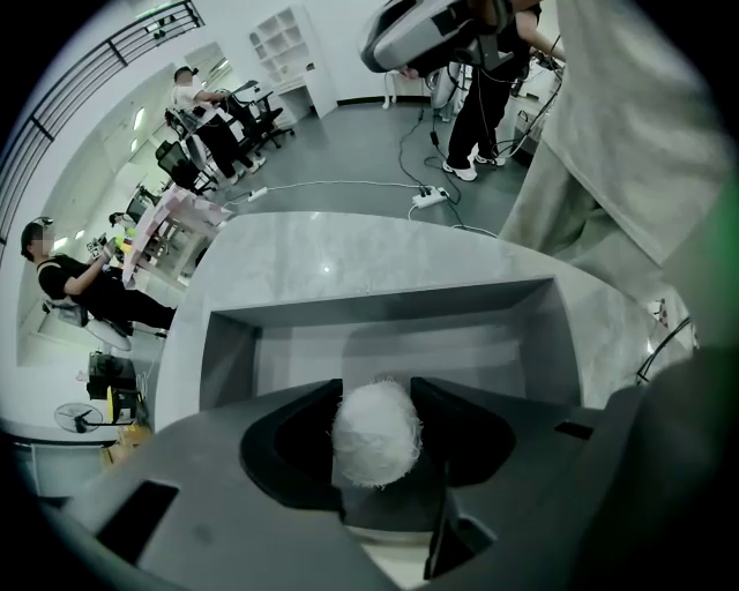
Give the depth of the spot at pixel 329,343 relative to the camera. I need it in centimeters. 13.6cm.
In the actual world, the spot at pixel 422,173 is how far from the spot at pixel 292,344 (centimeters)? 148.9cm.
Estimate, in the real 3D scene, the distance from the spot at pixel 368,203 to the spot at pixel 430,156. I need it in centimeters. 76.7cm.
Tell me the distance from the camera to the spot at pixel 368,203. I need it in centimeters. 113.0cm.
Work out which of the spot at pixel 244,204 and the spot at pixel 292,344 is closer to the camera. The spot at pixel 292,344.
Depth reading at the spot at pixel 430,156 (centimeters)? 122.2cm.
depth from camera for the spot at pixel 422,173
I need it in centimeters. 115.9cm.
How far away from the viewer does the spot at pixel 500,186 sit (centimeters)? 102.2cm.
